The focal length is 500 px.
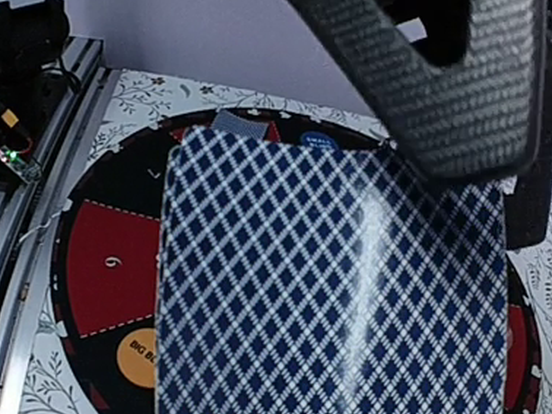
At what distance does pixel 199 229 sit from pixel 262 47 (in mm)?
639

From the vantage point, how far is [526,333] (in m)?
0.455

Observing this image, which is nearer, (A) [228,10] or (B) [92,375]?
(B) [92,375]

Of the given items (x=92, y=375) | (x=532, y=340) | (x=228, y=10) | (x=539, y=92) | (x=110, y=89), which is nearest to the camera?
(x=539, y=92)

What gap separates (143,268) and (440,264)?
0.355 m

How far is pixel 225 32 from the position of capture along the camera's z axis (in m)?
0.659

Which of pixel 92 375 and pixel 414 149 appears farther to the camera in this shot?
pixel 92 375

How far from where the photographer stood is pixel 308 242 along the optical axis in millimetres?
74

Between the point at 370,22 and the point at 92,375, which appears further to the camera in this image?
the point at 92,375

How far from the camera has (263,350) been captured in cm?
6.9

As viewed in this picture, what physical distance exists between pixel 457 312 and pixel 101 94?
0.574 metres

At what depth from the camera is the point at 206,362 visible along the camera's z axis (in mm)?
68

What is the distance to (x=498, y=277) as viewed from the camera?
2.74 inches

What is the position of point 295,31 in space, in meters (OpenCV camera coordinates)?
(0.025, -0.244, 0.662)

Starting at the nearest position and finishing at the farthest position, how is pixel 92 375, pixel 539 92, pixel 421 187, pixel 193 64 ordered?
pixel 539 92, pixel 421 187, pixel 92 375, pixel 193 64

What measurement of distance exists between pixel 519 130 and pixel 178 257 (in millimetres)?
52

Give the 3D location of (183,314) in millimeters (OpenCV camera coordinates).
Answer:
(-14, 16, 72)

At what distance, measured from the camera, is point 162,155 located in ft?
1.658

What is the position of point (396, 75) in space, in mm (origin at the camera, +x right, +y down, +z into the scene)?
(15, -17, 60)

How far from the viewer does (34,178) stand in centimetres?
42.7

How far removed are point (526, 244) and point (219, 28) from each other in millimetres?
610

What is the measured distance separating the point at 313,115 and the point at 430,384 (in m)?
0.596

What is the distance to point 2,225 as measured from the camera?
389 mm
